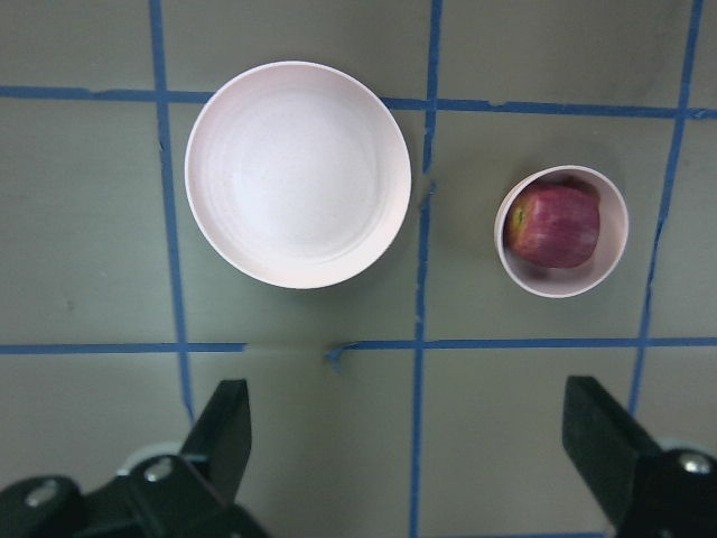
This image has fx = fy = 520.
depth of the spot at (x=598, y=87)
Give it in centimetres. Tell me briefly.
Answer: The estimated depth of the spot at (x=598, y=87) from the camera is 48.4 centimeters.
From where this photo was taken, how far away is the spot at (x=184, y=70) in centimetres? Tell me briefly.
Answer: From where the picture was taken, the spot at (x=184, y=70) is about 45.1 centimeters away.
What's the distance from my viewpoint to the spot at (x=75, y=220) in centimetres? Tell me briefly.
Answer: The depth of the spot at (x=75, y=220) is 47.7 centimeters.
